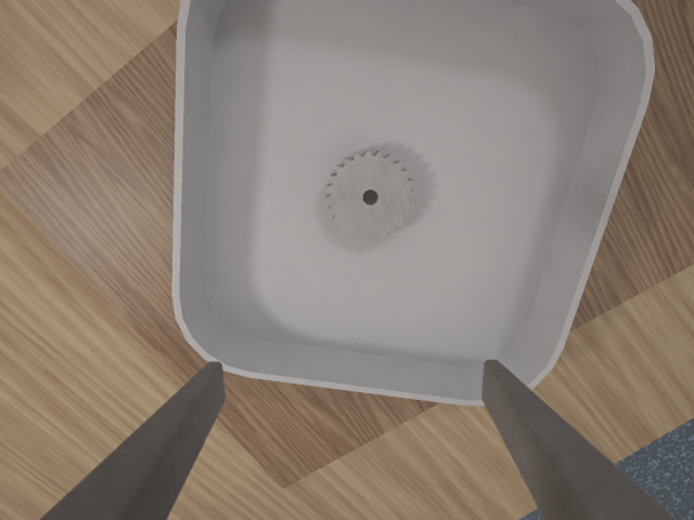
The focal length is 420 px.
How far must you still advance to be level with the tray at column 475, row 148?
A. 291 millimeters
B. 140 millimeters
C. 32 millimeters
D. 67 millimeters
B. 140 millimeters
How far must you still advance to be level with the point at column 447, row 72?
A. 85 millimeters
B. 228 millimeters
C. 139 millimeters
C. 139 millimeters
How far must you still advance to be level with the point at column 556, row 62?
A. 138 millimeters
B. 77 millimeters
A. 138 millimeters
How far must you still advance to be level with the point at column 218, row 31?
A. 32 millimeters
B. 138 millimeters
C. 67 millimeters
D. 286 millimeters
B. 138 millimeters
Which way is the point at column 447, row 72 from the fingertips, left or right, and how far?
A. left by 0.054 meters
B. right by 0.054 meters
B. right by 0.054 meters
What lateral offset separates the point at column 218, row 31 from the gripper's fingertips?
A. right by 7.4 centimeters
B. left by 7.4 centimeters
B. left by 7.4 centimeters
